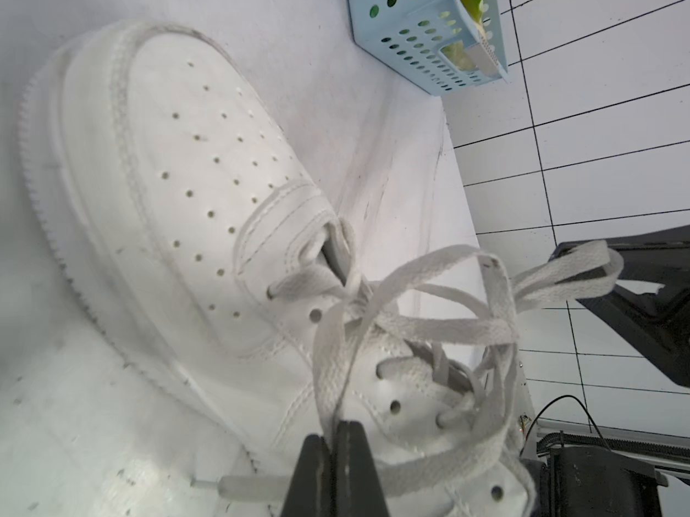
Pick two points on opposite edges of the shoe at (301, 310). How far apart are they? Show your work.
Actual size ~ 15.8 cm
Edges: (24, 167), (513, 420)
Size in the image = sqrt((513 - 24)**2 + (420 - 167)**2) = 551 px
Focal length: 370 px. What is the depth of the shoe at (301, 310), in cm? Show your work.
Depth = focal length * actual size / size in the image = 370 * 15.8 / 551 = 10.6 cm
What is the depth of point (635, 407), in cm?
57.9
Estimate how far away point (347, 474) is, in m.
0.074
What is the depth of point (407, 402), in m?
0.114
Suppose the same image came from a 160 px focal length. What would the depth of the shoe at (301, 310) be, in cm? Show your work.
Depth = focal length * actual size / size in the image = 160 * 15.8 / 551 = 4.6 cm
